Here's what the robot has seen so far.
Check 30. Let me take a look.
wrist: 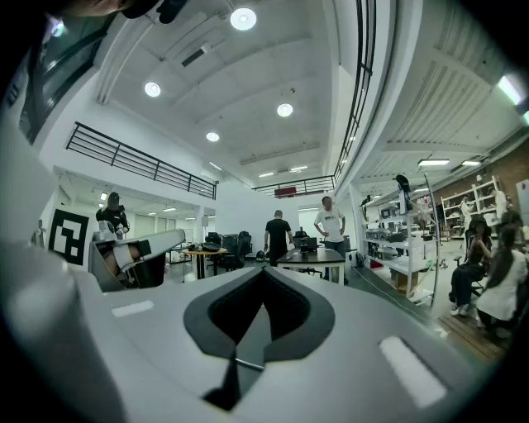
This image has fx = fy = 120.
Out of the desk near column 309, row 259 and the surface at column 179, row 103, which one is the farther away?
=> I think the surface at column 179, row 103.
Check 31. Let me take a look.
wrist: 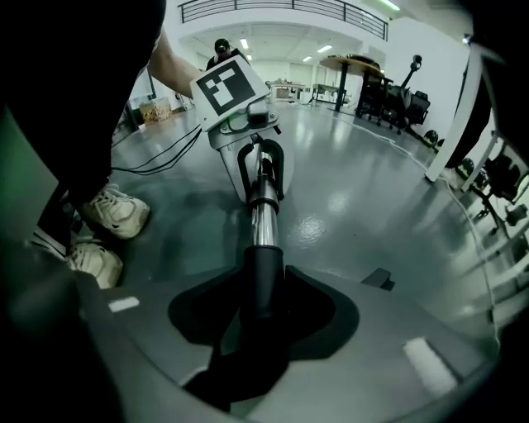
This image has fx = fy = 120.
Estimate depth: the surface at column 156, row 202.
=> Estimated at 25 centimetres.
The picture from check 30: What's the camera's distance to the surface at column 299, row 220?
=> Depth: 420 centimetres.
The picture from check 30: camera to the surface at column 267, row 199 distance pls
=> 464 centimetres, roughly.
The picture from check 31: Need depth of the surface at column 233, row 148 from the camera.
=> 18 centimetres, roughly.
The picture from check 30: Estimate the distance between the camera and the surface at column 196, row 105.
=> 341 centimetres.
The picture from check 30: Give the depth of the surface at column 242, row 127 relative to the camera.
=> The surface at column 242, row 127 sits about 478 centimetres away.
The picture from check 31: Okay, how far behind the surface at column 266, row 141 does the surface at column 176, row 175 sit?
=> by 13 centimetres
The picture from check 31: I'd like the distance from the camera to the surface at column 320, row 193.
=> 26 centimetres or so.
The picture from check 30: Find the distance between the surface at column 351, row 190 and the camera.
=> Roughly 296 centimetres from the viewpoint.
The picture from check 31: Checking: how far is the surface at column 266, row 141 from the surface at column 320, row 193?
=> I'd say 16 centimetres.
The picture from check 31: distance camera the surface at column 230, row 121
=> 16 centimetres from the camera.
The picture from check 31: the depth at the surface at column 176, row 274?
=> Approximately 15 centimetres.
